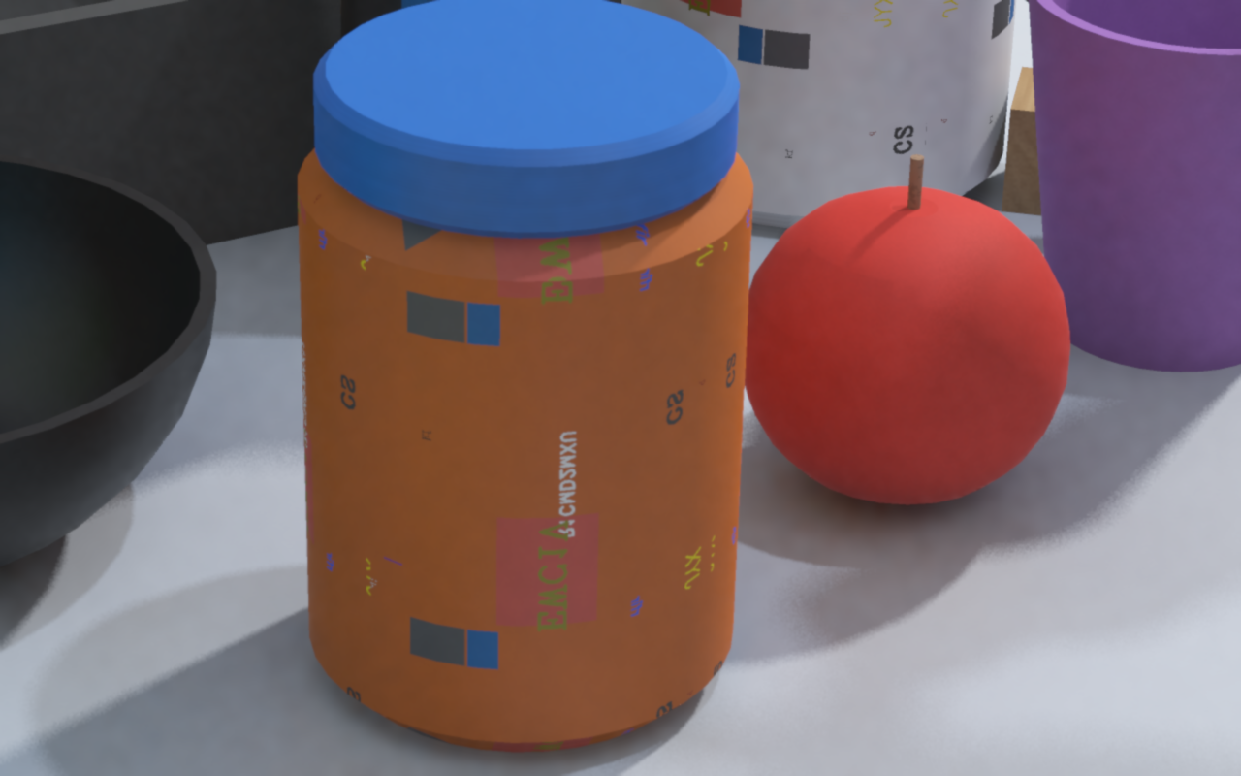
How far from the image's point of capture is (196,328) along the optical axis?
1.930 feet

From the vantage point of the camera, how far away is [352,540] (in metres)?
0.542

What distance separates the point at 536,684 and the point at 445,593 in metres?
0.022

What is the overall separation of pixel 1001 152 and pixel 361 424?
270 millimetres

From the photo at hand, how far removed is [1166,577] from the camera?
60.9 centimetres

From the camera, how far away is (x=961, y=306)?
59.7 centimetres

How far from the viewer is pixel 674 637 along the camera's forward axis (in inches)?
21.62

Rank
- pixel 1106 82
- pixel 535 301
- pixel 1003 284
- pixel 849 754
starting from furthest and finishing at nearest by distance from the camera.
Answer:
pixel 1106 82 > pixel 1003 284 > pixel 849 754 > pixel 535 301

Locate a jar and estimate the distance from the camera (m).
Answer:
(523,368), 0.513 m

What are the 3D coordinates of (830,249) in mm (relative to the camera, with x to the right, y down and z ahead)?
(39, -25, 606)

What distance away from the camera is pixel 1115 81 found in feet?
2.125

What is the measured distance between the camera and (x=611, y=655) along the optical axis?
21.35 inches

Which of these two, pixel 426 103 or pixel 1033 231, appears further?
pixel 1033 231

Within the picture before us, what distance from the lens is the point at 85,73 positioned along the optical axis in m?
0.691

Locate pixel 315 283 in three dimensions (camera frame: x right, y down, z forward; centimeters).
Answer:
(-4.9, -1.7, 52.9)

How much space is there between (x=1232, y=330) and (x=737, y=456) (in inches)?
6.51

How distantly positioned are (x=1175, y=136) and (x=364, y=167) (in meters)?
0.203

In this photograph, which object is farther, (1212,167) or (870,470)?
(1212,167)
